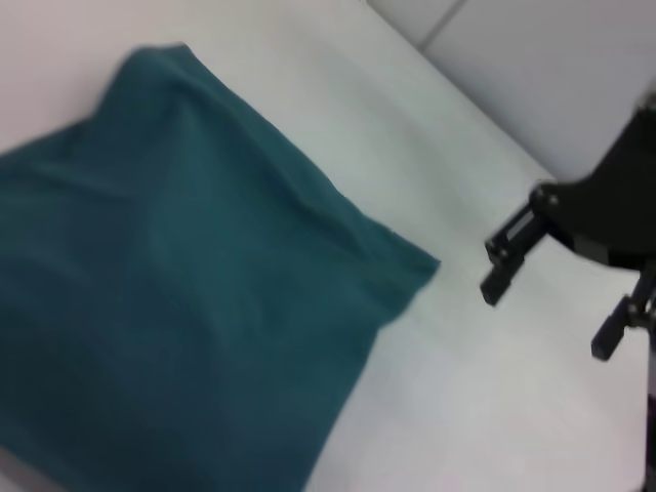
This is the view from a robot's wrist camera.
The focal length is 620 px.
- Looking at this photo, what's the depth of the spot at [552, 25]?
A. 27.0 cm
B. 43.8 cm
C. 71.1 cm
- C. 71.1 cm
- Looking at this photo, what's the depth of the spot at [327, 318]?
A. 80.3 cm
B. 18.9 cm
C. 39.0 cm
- C. 39.0 cm
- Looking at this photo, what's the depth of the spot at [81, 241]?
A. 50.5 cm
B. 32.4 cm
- B. 32.4 cm
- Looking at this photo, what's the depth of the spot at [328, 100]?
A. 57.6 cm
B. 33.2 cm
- A. 57.6 cm
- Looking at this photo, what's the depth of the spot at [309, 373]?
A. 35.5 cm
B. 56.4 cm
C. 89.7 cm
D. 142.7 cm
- A. 35.5 cm
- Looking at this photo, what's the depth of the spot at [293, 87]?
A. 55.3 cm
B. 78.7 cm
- A. 55.3 cm
